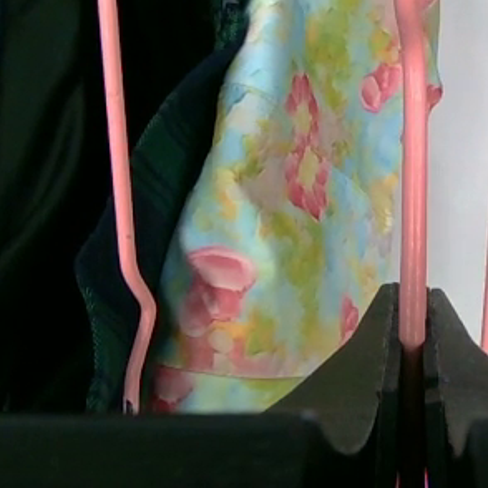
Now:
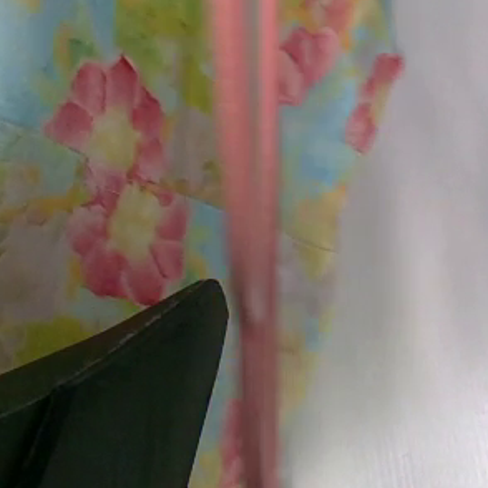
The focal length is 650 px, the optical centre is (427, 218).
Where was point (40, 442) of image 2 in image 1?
on the gripper
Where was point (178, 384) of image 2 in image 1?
on the gripper
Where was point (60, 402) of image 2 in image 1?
on the gripper
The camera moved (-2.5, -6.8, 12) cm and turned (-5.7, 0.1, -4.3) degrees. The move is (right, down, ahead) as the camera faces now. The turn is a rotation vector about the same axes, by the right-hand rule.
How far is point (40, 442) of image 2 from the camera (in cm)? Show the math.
In image 1: it moves with the camera, so can't triangulate
Depth ≈ 7.9 cm
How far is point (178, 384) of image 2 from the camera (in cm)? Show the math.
In image 1: it moves with the camera, so can't triangulate
Depth ≈ 12.3 cm
